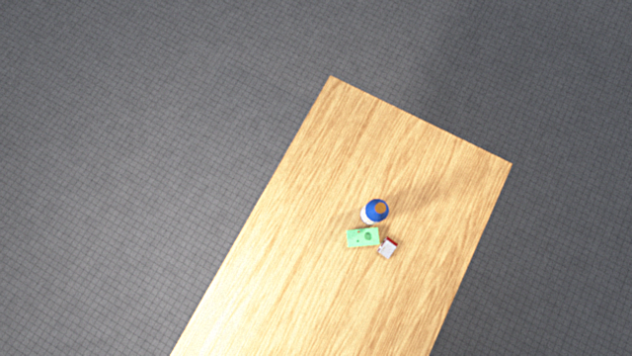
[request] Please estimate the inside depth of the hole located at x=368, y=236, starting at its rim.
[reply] 13 mm
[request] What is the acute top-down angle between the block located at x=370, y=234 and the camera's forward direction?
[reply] 88°
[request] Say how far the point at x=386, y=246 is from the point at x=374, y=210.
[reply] 200 mm
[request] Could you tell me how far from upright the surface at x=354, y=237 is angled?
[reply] 88°
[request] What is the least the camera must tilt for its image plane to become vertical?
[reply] 79°
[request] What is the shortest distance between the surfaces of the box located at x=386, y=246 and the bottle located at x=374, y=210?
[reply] 54 mm
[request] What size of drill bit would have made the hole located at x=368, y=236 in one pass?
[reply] 27 mm
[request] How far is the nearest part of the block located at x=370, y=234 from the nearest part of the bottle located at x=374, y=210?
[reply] 12 mm
